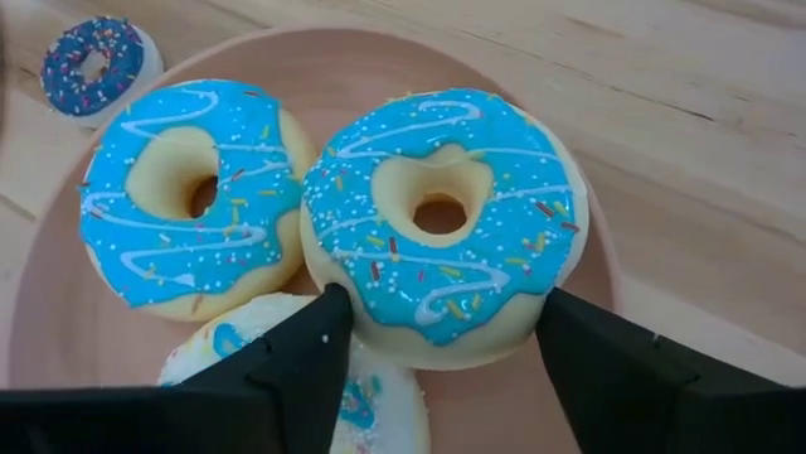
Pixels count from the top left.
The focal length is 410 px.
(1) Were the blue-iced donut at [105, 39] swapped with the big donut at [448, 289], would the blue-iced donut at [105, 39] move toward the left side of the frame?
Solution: no
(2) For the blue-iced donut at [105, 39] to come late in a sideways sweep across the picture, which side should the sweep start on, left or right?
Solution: right
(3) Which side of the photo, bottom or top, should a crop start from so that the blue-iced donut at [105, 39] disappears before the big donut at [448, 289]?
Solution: top
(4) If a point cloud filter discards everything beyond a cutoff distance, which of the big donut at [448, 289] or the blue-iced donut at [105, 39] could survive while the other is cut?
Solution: the big donut
